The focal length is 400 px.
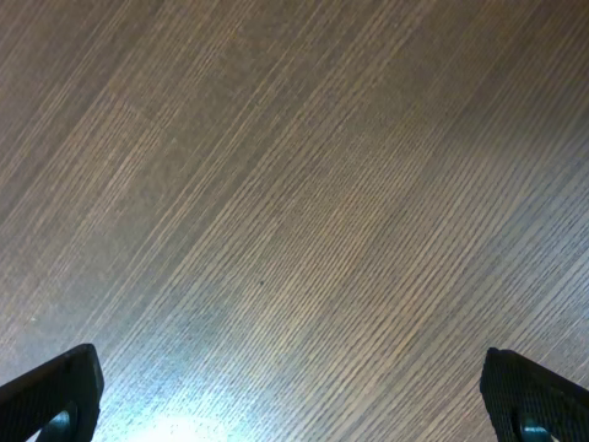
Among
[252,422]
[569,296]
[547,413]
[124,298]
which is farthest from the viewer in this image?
[124,298]

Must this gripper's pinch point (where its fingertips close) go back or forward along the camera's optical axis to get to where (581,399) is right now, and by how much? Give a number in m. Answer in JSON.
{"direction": "back", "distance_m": 0.029}

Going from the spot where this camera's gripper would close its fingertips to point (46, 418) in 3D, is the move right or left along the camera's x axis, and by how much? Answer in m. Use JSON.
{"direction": "left", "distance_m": 0.048}

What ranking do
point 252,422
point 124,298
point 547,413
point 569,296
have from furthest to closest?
point 124,298
point 252,422
point 569,296
point 547,413

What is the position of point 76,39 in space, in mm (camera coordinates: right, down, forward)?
(-150, -125, 274)

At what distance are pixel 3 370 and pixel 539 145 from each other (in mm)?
370

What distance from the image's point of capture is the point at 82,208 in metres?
0.268

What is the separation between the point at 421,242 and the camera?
224 millimetres

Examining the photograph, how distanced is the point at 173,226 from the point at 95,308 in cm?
7.8

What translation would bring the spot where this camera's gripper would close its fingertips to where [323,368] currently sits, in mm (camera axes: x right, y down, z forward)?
(15, 52, 137)

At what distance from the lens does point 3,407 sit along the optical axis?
6.4cm

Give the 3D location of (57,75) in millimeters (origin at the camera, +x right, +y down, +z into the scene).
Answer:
(-164, -101, 276)

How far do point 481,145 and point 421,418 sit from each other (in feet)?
0.511

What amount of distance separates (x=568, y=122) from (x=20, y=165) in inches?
13.67

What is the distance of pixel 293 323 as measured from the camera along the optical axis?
236 millimetres

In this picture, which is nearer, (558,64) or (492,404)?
(492,404)

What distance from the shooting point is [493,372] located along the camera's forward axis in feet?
0.297

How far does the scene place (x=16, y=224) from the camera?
0.914 feet

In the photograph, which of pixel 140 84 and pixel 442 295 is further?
pixel 140 84

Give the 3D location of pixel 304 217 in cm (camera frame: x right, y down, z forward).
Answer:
(0.6, -0.2, 23.7)

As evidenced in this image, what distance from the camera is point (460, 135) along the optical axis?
221 mm

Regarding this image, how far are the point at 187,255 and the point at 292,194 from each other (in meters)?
0.077

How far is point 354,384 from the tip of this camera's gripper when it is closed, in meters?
0.150

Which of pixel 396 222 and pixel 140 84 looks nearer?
pixel 396 222

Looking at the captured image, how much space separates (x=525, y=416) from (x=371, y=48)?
20.9 cm

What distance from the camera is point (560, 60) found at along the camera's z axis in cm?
21.2

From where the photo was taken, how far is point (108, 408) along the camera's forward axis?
0.259m
